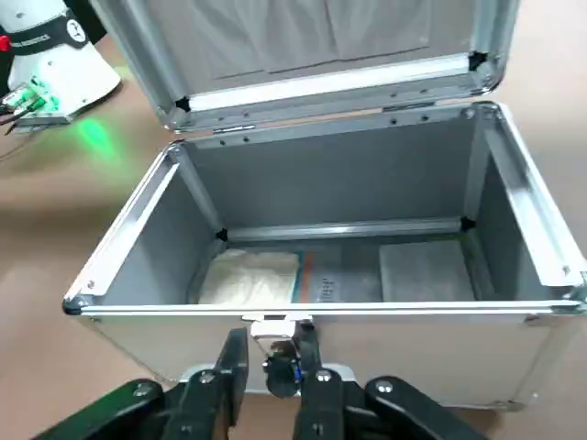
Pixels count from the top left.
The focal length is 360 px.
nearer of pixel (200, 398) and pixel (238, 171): pixel (200, 398)
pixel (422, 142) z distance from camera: 260 millimeters
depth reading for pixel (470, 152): 260 millimeters
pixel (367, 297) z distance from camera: 281 millimeters
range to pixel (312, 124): 263 millimeters
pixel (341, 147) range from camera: 272 millimeters
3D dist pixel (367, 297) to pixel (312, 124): 141 millimeters
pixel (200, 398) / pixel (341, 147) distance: 214 millimeters
